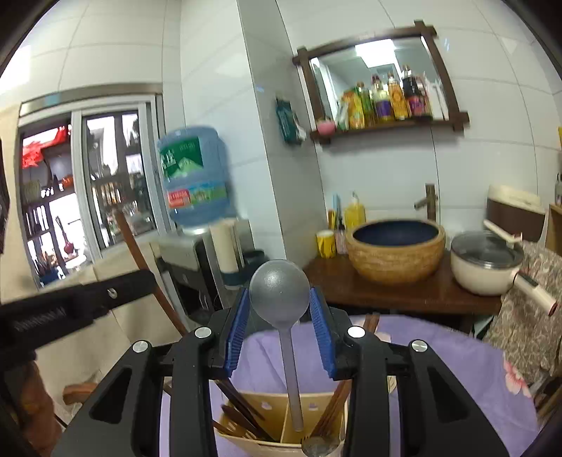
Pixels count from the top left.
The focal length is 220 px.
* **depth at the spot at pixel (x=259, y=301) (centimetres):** 12
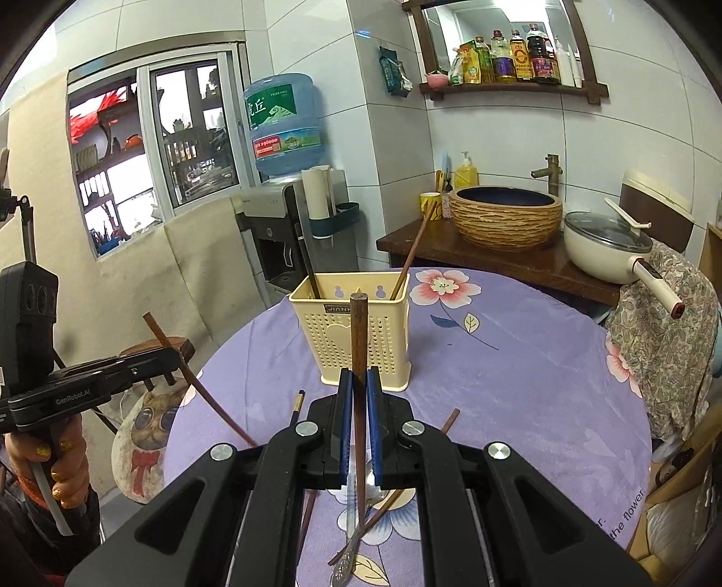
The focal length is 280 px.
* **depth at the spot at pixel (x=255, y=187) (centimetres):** 95
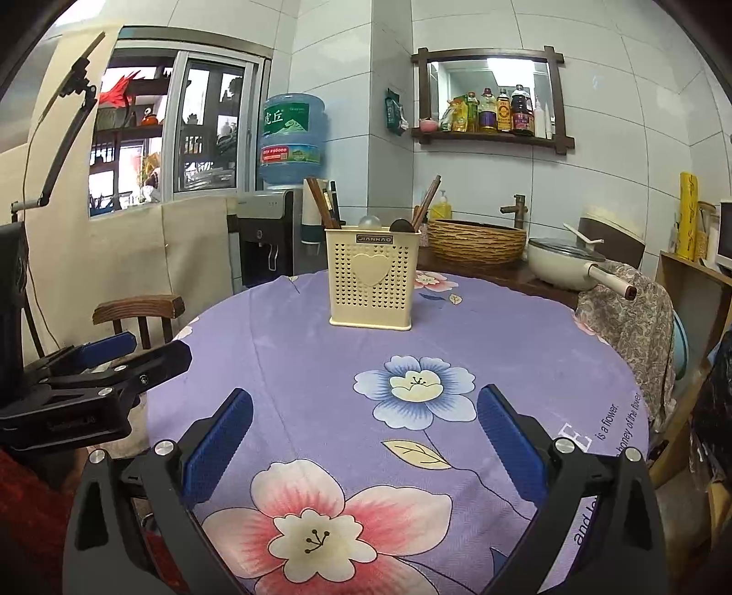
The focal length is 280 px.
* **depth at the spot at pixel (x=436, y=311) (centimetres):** 52
